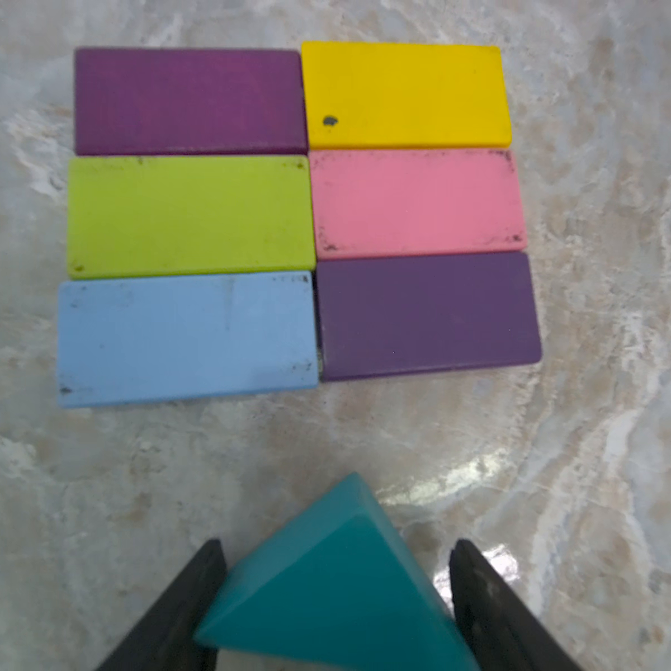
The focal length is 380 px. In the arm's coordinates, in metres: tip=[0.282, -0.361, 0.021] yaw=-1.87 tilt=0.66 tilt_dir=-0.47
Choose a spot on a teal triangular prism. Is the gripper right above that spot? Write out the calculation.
Teal triangular prism: pixel (334, 593)
Where the gripper would land: (340, 553)
Gap right in the image ≈ -0.005 m
Gap up in the image ≈ 0.002 m
Image right, in the arm's axes = (cos(yaw), sin(yaw)) = (cos(-1.87), sin(-1.87)) = (-0.295, -0.956)
Image up, in the arm's axes = (-sin(yaw), cos(yaw)) = (0.956, -0.295)
Move = gap right × image right + gap up × image up = -0.005 × (-0.295, -0.956) + 0.002 × (0.956, -0.295) = (0.003, 0.004) m
New position = tip + move = (0.282, -0.361) + (0.003, 0.004) = (0.285, -0.357) m
Distance to move = √(0.003² + 0.004²) = 0.005 m
Lined up (within 0.02 m)? 0.005 < 0.02, so yes
